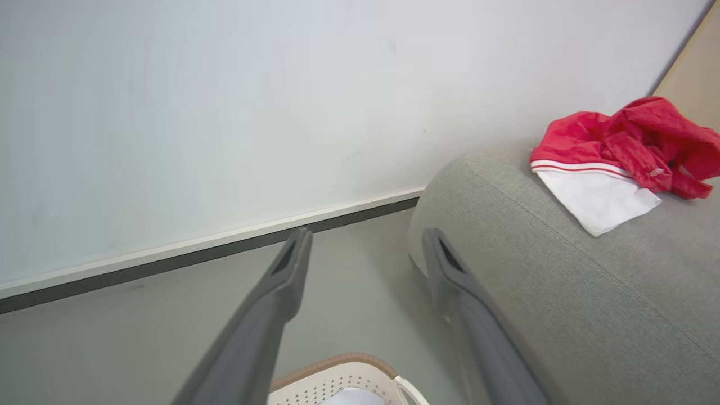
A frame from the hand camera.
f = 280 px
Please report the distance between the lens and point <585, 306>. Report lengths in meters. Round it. ~0.30 m.
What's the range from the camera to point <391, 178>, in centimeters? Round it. ~75 cm.
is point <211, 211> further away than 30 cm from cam Yes.
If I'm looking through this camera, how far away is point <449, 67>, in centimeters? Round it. ~61 cm.
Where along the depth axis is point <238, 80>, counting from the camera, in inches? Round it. ~17 in.
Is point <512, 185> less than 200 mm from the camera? No.
